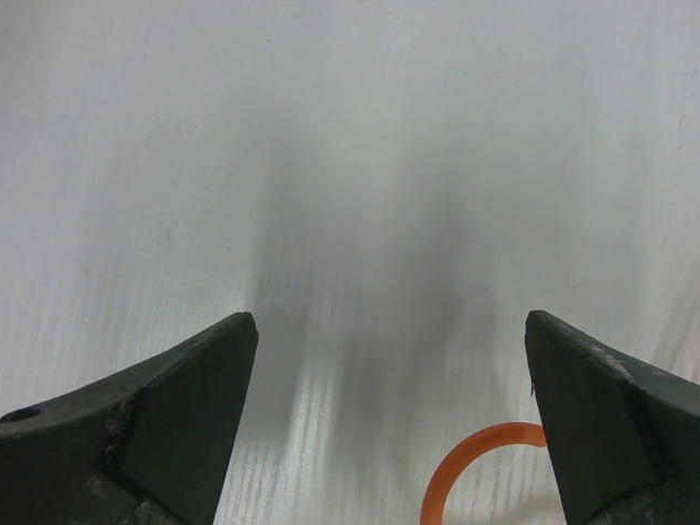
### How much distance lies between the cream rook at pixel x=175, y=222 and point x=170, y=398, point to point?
not in frame

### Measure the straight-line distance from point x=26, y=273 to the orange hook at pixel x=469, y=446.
about 17.4 cm

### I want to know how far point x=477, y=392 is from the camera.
about 17.1 cm

